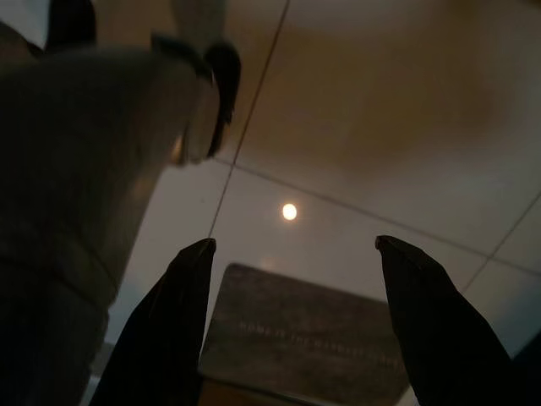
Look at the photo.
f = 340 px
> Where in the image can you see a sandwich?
no sandwich in this image
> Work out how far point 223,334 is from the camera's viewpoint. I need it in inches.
32 in
